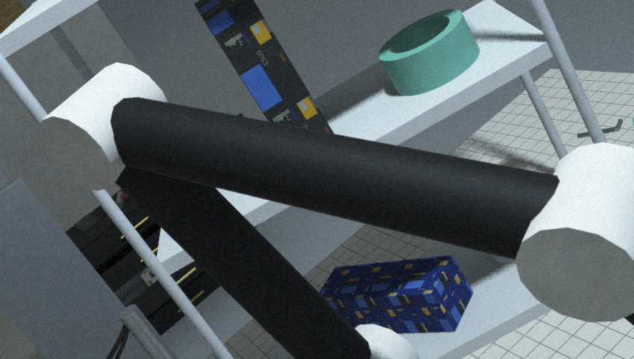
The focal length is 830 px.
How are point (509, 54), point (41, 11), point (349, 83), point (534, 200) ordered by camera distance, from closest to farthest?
point (534, 200), point (41, 11), point (509, 54), point (349, 83)

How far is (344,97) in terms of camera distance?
1.061 metres

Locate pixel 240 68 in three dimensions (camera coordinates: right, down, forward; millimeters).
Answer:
(-83, -120, 896)

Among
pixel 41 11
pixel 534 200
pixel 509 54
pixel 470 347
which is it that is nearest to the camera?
pixel 534 200

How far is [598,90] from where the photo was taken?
1.394m

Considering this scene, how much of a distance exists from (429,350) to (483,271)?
144 millimetres

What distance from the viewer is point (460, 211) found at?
524 mm

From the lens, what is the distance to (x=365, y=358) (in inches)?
29.12

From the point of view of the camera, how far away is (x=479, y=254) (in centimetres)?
115.1

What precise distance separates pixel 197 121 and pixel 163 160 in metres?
0.042

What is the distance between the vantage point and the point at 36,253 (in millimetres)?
2205

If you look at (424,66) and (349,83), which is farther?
(349,83)

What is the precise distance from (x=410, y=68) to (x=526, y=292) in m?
0.325

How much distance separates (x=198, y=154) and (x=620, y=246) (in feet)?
1.016

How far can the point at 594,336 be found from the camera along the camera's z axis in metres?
0.938

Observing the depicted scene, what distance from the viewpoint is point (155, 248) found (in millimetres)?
2926

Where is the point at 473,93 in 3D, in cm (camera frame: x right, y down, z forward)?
(16.8, -9.3, 89.1)

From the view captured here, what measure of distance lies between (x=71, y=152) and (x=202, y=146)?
13.0 centimetres

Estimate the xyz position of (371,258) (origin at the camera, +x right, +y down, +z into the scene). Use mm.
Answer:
(87, 126, 1330)

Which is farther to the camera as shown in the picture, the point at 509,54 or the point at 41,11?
the point at 509,54

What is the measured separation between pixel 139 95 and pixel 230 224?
0.433ft

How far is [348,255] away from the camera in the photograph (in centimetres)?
137.7

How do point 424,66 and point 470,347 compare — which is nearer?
point 424,66
